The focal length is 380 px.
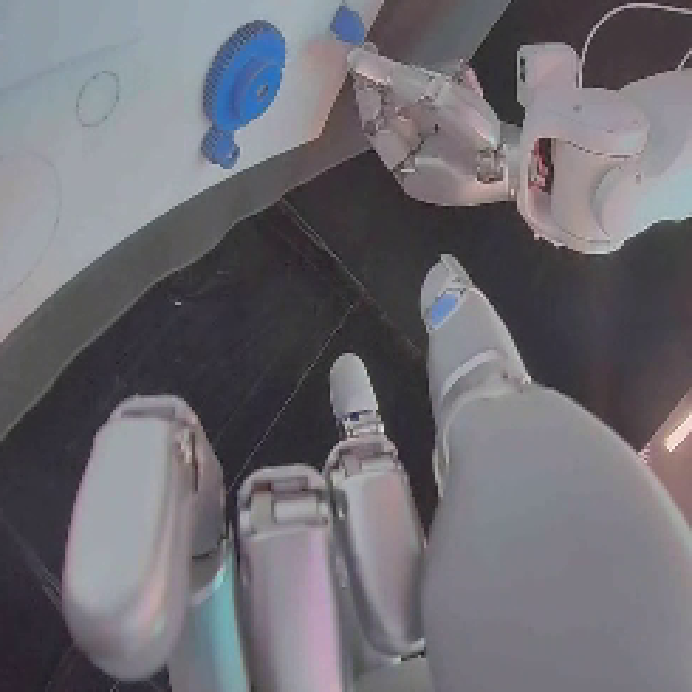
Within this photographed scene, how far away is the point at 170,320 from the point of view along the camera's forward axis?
840 mm

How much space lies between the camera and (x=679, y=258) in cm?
86.6

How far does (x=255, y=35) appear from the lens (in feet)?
0.702

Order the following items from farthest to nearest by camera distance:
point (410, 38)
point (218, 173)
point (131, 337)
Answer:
point (131, 337) > point (410, 38) > point (218, 173)

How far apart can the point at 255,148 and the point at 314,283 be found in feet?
2.203

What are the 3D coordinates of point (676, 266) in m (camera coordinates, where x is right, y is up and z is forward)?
(0.981, 0.246, 0.875)

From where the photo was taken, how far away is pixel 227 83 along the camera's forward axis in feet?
0.724

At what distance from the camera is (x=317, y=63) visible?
0.311 meters

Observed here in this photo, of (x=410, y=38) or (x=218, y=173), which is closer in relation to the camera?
(x=218, y=173)

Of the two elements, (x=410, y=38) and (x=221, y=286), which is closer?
(x=410, y=38)

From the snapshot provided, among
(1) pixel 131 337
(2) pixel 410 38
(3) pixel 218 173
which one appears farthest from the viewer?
(1) pixel 131 337

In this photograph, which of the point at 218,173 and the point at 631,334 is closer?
the point at 218,173

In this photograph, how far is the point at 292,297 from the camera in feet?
3.184

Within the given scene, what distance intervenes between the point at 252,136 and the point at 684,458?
10.843 feet

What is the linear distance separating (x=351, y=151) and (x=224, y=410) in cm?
53.5

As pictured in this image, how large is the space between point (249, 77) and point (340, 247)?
2.467 ft

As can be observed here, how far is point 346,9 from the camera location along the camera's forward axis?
10.79 inches

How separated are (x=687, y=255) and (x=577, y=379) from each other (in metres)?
0.495

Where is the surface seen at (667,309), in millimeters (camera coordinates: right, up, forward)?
(989, 138, 917)

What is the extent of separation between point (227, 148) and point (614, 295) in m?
1.114

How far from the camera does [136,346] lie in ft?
2.601

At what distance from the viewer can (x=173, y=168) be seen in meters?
0.250

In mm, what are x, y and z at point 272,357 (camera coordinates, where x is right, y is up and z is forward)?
(-175, -19, 927)
